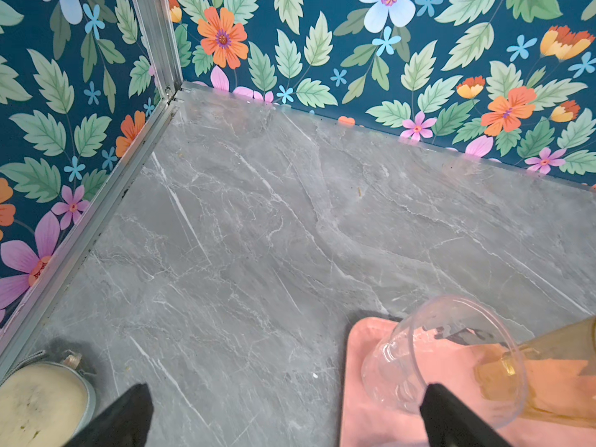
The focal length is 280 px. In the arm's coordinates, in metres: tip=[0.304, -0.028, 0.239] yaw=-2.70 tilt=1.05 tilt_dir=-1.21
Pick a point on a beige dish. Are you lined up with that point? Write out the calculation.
Beige dish: at (13, 420)
Going straight down, the gripper lands at: (263, 422)
Error right in the picture: about -0.199 m
Error up in the picture: about 0.000 m
Picture right, in the arm's axes = (cos(yaw), sin(yaw)) = (cos(-2.70), sin(-2.70)) = (-0.904, -0.427)
Picture up, in the arm's axes = (-sin(yaw), cos(yaw)) = (0.427, -0.904)
Move = error right * picture right + error up * picture up = -0.199 * (-0.904, -0.427) + 0.000 * (0.427, -0.904) = (0.180, 0.085) m
Target = tip + move = (0.304, -0.028) + (0.180, 0.085) = (0.484, 0.057) m
Distance to move = sqrt(0.180^2 + 0.085^2) = 0.199 m
Lined up (within 0.02 m)? 0.199 >= 0.02, so no
